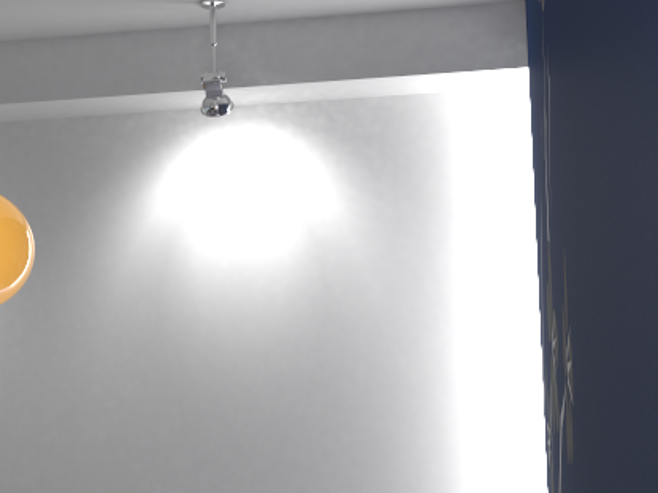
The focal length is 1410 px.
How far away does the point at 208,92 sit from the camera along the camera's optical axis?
611 cm

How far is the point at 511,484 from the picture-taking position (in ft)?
20.6

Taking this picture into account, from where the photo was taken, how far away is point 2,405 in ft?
21.7

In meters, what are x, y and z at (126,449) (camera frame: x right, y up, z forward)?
(-0.95, -0.95, 6.51)

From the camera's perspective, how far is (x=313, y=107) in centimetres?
669

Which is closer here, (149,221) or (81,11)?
(81,11)

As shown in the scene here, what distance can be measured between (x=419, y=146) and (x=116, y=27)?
150 cm

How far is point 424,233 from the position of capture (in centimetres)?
652

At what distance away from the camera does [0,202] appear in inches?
138

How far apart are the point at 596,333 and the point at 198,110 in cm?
430

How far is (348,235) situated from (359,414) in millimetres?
833

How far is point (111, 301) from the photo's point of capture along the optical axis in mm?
6645

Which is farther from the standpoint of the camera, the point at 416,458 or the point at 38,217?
the point at 38,217

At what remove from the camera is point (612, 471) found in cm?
243

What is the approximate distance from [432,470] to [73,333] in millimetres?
1808

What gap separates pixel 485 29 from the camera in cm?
634

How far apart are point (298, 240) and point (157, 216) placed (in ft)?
2.27

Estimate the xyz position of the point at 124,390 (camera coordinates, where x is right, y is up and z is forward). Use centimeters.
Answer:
(-96, -68, 656)

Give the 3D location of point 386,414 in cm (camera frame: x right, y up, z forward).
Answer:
(26, -77, 640)

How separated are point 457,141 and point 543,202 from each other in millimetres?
1461
